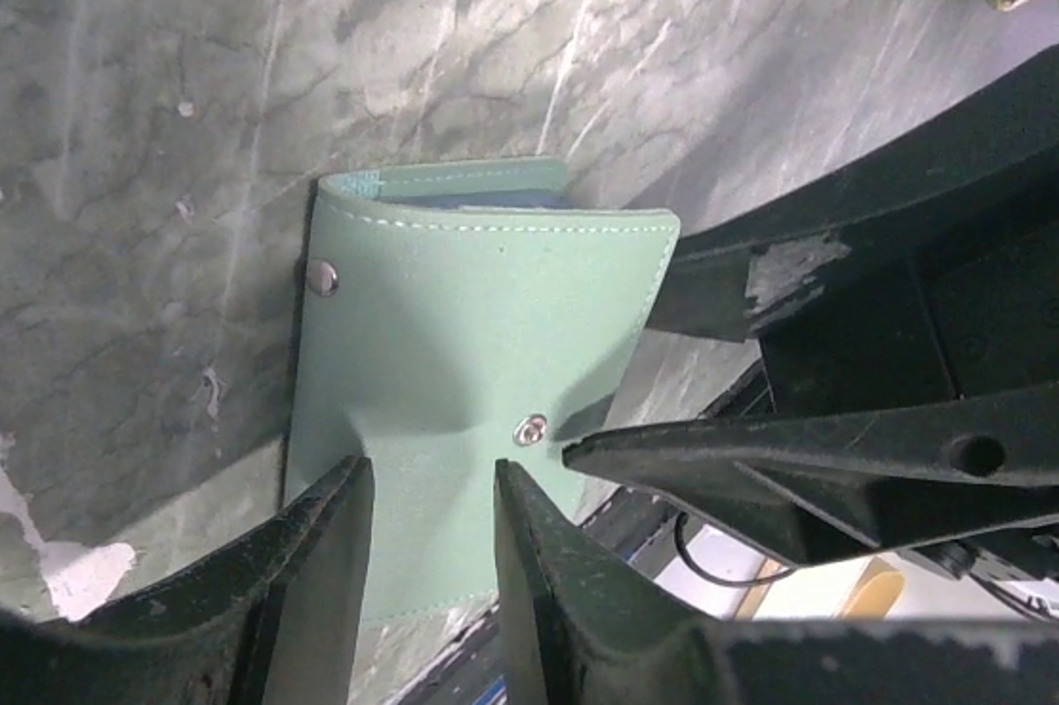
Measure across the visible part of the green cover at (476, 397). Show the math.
True span ≈ 10.8 cm
Edge pixels: (456, 602), (501, 160)
Apparent span = √((501 - 456)² + (602 - 160)²) = 444 px
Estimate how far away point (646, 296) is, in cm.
16.6
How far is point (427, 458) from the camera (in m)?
0.158
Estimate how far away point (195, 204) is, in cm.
11.6
